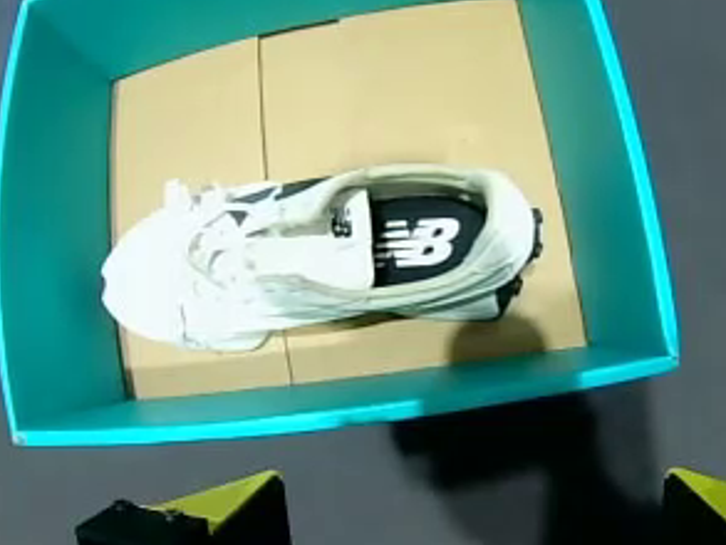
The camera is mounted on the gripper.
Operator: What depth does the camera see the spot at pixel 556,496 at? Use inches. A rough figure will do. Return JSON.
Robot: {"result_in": 13}
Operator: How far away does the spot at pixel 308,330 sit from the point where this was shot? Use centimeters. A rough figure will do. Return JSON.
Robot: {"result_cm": 37}
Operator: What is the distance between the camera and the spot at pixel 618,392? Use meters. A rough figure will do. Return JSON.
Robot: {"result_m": 0.34}
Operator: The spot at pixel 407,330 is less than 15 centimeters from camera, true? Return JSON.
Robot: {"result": false}
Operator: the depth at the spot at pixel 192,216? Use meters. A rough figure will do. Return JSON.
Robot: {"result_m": 0.31}
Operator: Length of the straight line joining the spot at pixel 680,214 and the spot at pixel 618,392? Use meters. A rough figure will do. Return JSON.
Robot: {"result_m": 0.15}
